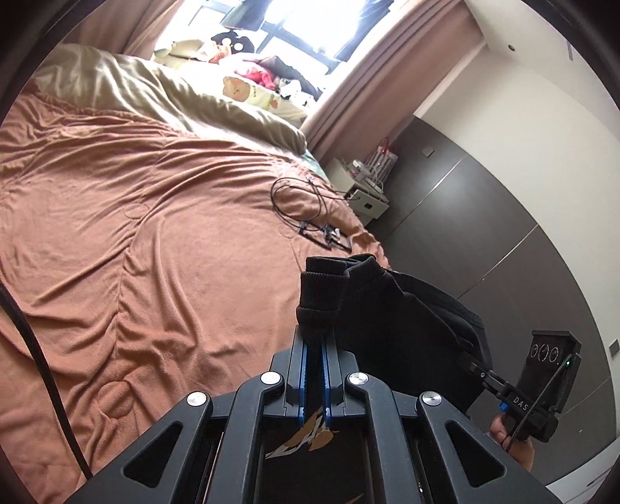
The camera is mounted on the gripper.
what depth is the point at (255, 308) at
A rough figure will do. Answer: 42 centimeters
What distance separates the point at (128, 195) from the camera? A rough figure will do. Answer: 37 centimeters
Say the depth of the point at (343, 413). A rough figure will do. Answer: 7 centimeters
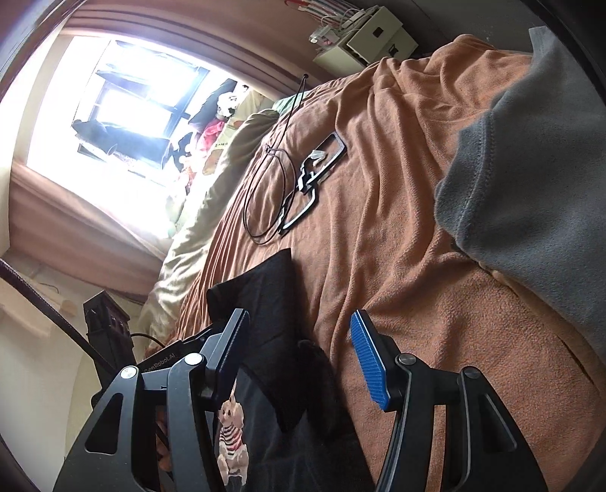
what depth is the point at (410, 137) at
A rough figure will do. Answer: 21 centimeters
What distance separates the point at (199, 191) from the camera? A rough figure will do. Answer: 135 centimeters
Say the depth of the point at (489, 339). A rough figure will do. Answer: 10 centimeters
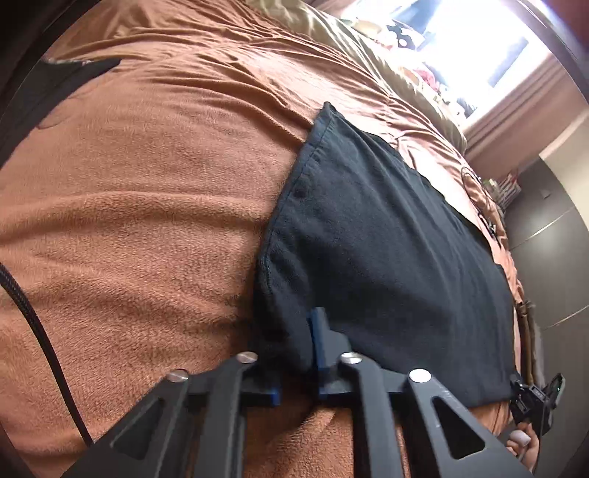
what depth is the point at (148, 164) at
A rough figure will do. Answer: 11 centimeters
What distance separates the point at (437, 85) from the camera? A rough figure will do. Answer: 105 centimeters
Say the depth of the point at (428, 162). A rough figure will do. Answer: 45 centimeters
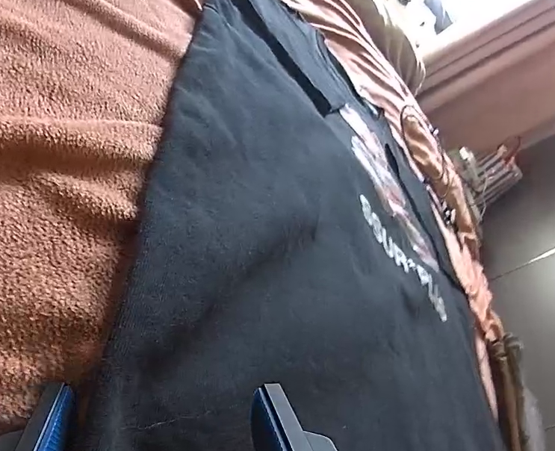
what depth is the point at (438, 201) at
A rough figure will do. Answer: 95 centimeters
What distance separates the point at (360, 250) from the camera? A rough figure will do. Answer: 31 centimeters
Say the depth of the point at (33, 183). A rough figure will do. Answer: 12 centimeters
